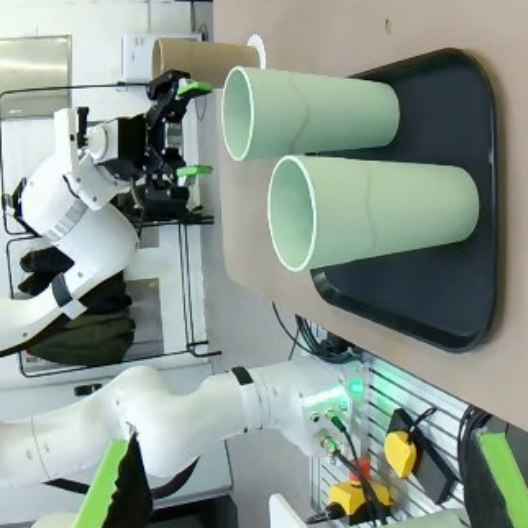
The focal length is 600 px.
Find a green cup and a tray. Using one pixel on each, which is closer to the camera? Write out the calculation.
Green cup: at (333, 209), depth ≈ 40.8 cm
Tray: at (432, 294), depth ≈ 55.3 cm
Comparison: 40.8 < 55.3
Closer: green cup
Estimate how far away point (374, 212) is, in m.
0.424
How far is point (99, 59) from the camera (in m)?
3.840
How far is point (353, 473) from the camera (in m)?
0.952
